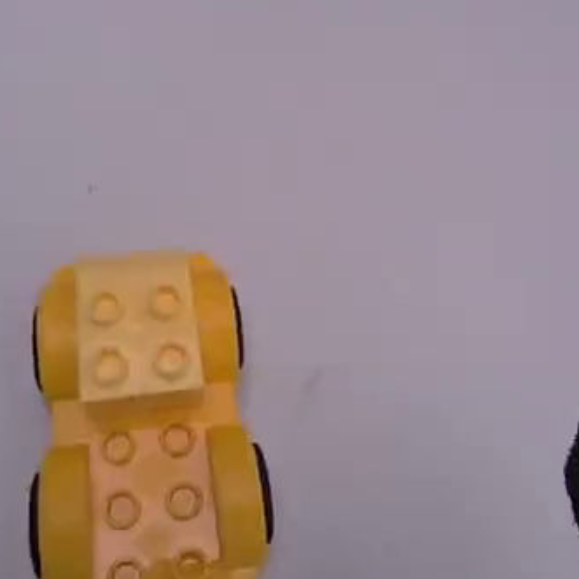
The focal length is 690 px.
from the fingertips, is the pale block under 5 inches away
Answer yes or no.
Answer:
yes
